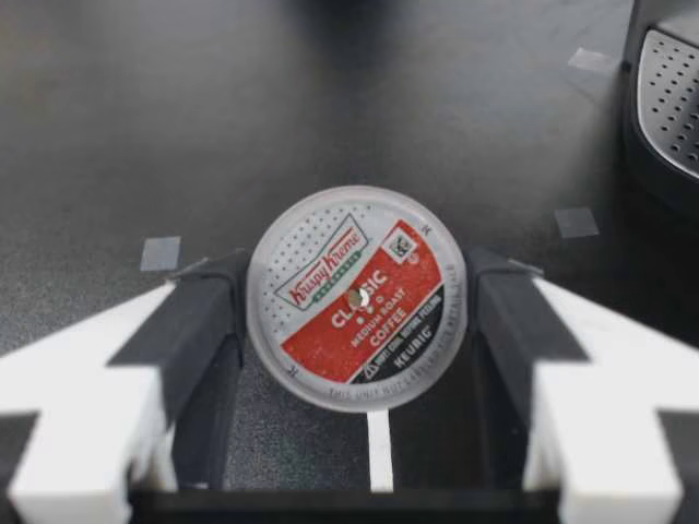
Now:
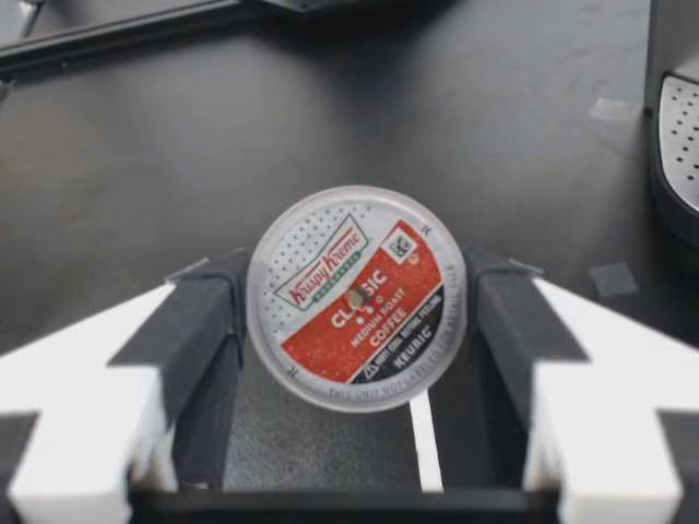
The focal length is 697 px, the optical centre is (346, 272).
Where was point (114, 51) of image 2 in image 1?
out of view
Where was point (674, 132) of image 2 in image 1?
[652, 84]
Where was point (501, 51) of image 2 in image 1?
out of view
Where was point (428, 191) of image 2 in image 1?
[400, 123]
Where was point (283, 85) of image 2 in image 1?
[258, 3]
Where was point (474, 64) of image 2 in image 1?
[457, 2]
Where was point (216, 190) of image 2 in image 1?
[179, 101]
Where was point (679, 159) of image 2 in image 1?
[655, 110]
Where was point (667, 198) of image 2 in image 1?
[639, 147]
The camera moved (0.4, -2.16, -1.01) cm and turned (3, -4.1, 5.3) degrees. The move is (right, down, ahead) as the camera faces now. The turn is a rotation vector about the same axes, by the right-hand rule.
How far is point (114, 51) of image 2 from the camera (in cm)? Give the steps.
In image 1: out of view, so can't triangulate
Depth by eye ≈ 59.4 cm
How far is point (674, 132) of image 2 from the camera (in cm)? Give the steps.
In image 1: (652, 84)
Lens distortion: small
Corrected for the turn = (652, 84) rotated by (-3, 4.1, -5.3) degrees = (691, 87)
Shift in y = 87 - 132 = -45 px
Pixels from centre = 87 - 272 = -185 px
Depth = (focal length · move down - pixels from centre · move ahead) / shift = (697 · (-2.16) - (-185) · (-1.01)) / (-45) = (-1505.52 - 186.85) / (-45) = -1692.37 / (-45) = 37.6 cm
